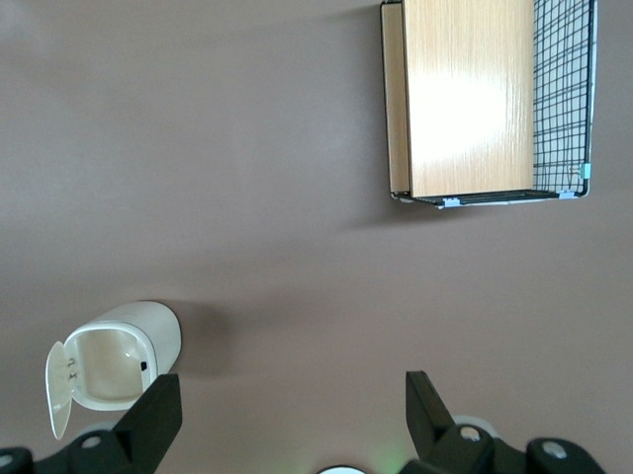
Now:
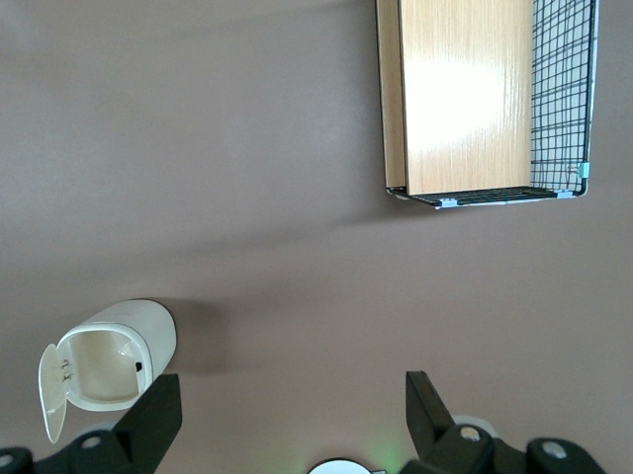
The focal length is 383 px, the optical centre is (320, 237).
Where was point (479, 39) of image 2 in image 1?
[481, 45]
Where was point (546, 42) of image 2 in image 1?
[547, 48]
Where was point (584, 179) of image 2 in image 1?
[585, 180]
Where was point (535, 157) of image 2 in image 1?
[537, 160]
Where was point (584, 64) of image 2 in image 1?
[583, 68]
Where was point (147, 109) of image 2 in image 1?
[158, 114]
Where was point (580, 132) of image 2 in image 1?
[580, 134]
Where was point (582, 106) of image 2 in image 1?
[582, 108]
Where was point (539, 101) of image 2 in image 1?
[541, 105]
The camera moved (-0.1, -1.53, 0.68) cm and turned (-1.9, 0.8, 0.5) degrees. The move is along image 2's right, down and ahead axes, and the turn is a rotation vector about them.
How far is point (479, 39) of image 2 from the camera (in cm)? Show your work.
Same point in image 1: (481, 45)
Lens distortion: small
Without the rotation = (481, 45) rotated by (1.9, -0.8, -0.5) degrees = (476, 29)
Shift in y = 29 - 39 = -10 px
Pixels from centre = 29 - 237 = -208 px
Depth = (focal length * move down - pixels from centre * move ahead) / shift = (383 * (-1.53) - (-208) * 0.68) / (-10) = (-585.99 - (-141.44)) / (-10) = -444.55 / (-10) = 44.5 cm
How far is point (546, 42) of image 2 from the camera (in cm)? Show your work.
Same point in image 1: (547, 48)
Lens distortion: small
Without the rotation = (547, 48) rotated by (1.9, -0.8, -0.5) degrees = (542, 32)
Shift in y = 32 - 42 = -10 px
Pixels from centre = 32 - 237 = -205 px
Depth = (focal length * move down - pixels from centre * move ahead) / shift = (383 * (-1.53) - (-205) * 0.68) / (-10) = (-585.99 - (-139.4)) / (-10) = -446.59 / (-10) = 44.7 cm
